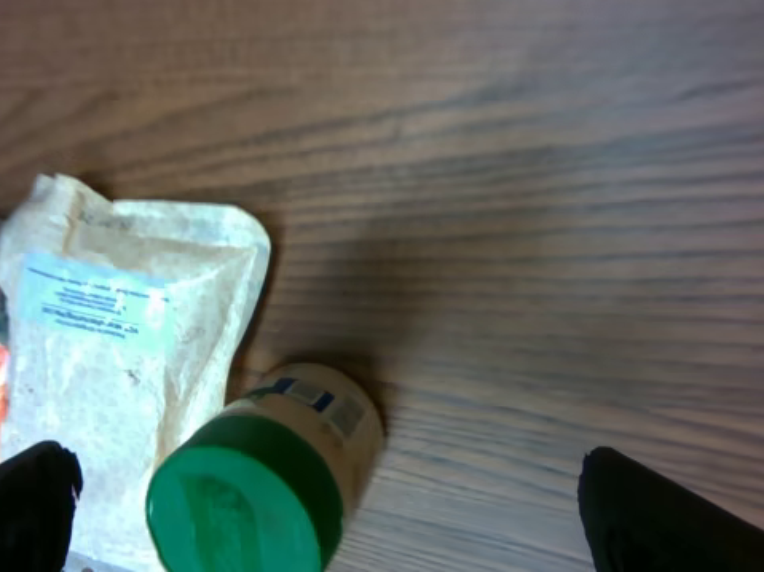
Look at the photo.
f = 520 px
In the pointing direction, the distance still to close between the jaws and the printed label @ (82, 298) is 13.3 cm.
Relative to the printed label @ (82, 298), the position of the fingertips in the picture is lower.
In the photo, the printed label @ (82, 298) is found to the left of the gripper.
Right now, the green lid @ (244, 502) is 8.2 cm from the gripper tips.
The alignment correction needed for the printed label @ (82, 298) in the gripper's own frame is 11.5 cm to the left and 3.0 cm down.
